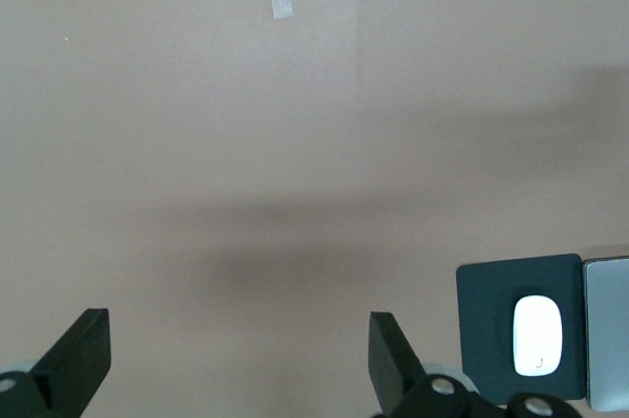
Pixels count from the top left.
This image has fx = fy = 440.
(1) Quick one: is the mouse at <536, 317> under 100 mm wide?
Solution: yes
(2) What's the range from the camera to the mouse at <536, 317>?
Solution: 22.4 in.
